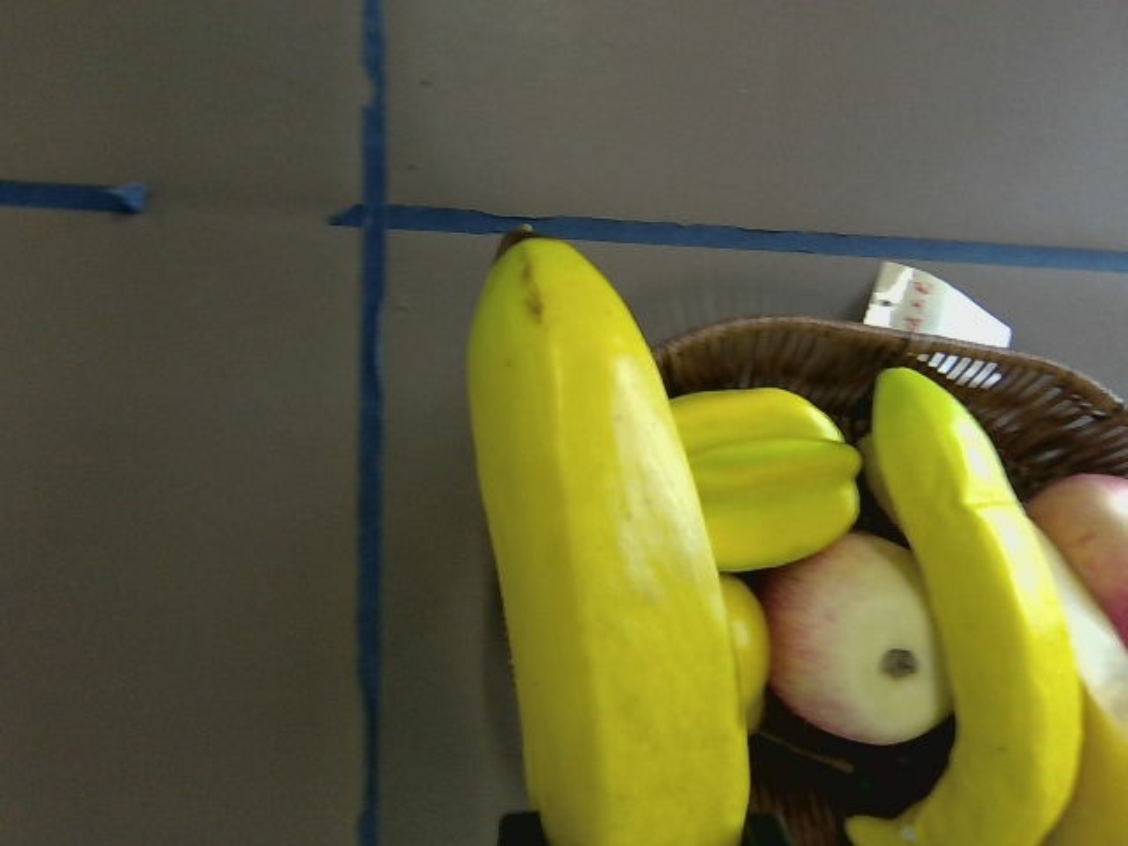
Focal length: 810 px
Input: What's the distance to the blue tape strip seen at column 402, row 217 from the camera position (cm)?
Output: 34.4
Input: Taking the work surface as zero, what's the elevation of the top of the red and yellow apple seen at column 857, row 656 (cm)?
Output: 8.8
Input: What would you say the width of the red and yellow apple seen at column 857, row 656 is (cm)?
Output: 6.1
